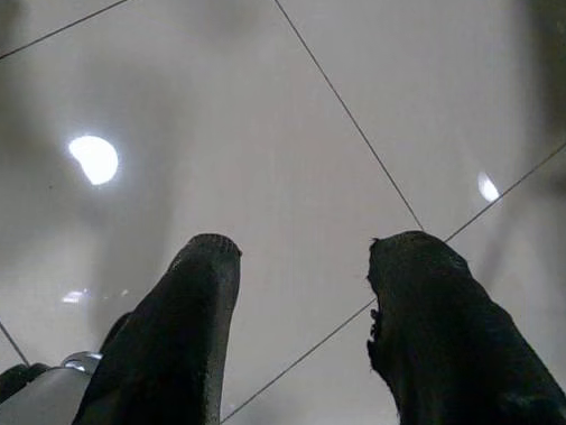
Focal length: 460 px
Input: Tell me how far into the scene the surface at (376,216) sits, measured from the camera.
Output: 73.1cm
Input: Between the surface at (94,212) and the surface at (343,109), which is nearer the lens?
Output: the surface at (94,212)
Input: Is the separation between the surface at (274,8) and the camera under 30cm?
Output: no
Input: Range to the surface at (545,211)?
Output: 86.5cm
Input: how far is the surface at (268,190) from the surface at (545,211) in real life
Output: 55.0cm
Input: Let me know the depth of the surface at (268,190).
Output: 68.1cm
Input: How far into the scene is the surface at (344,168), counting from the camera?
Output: 72.1cm
